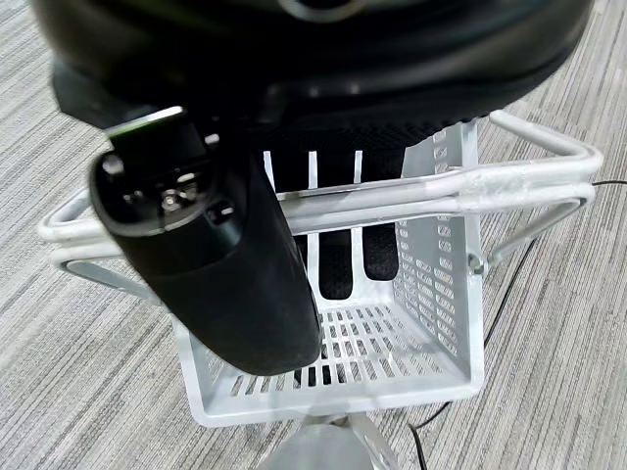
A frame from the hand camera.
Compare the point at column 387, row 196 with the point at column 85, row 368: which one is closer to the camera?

The point at column 387, row 196 is nearer the lens.

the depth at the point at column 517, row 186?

Approximately 12.6 centimetres.

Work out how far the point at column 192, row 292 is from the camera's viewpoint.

Depth: 5.7 centimetres.

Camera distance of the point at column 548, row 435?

Depth: 55.2 centimetres.

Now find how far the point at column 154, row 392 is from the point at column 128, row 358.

About 8.8 centimetres, straight-line.

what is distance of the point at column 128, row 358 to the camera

About 59.7 centimetres.

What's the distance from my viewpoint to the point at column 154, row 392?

Roughly 57.5 centimetres from the viewpoint.

